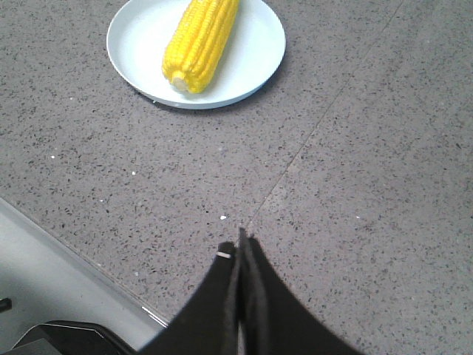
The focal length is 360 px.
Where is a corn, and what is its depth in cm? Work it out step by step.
Position in the image: (194, 49)
Edges: (175, 31), (222, 50)
Apparent size = √((222 − 175)² + (50 − 31)²) = 51 px
Actual size ≈ 4.8 cm
Distance from the camera = focal length × actual size / apparent size = 360 × 4.8 / 51 = 33.9 cm
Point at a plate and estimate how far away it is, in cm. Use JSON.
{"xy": [142, 29], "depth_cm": 40.8}
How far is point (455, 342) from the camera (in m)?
0.263
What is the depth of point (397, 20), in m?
0.441
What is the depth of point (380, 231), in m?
0.303
